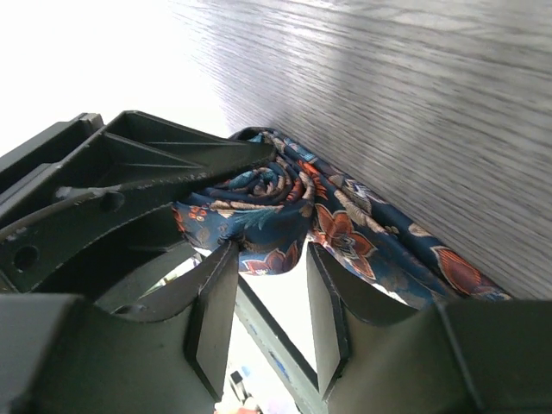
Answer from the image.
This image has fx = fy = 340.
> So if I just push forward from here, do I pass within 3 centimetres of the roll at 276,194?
Yes.
